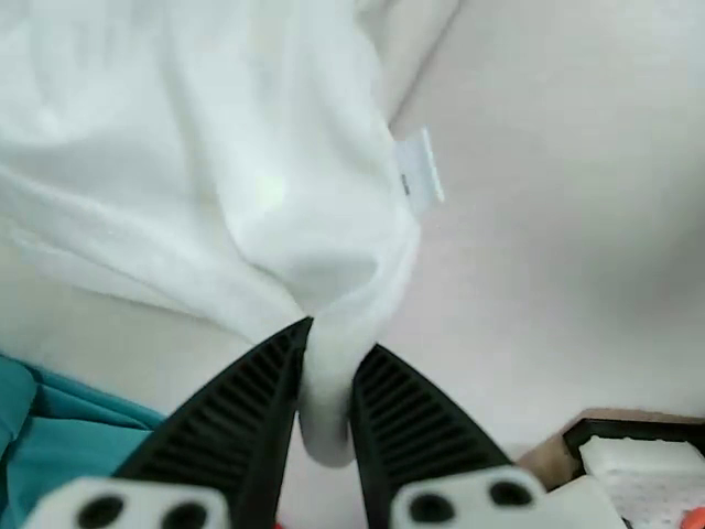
30 centimetres: is the spot at pixel (486, 224) farther than that from the camera? Answer yes or no.
Answer: no
If I'm looking through this camera, how far away is the spot at pixel (40, 273)? Report lengths in cm. A rough figure will do. Write numbers in words.
Answer: eighteen centimetres
Looking at this photo, what's the depth of the spot at pixel (462, 77)? Report lengths in cm. A rough figure will do. Write numbers in words.
Answer: sixteen centimetres
How far away from the viewer does the spot at pixel (378, 58) sit? Report lengths in cm. A rough figure will do. Write numbers in words.
Answer: fifteen centimetres
distance camera the spot at pixel (11, 195)
Report lengths in cm. A rough figure will do. Write numbers in words.
Answer: sixteen centimetres
What's the distance to the spot at pixel (239, 79) from the camera position? Report lengths in cm. A rough figure will do. Write numbers in words.
Answer: fifteen centimetres
The spot at pixel (76, 22) — depth? Report lengths in cm. A rough figure will do. Write numbers in words.
Answer: fourteen centimetres
What's the length of the vector from the spot at pixel (239, 79) to the spot at pixel (486, 224)? Report lengths in cm. A rough figure will do. Write numbers in words.
Answer: ten centimetres
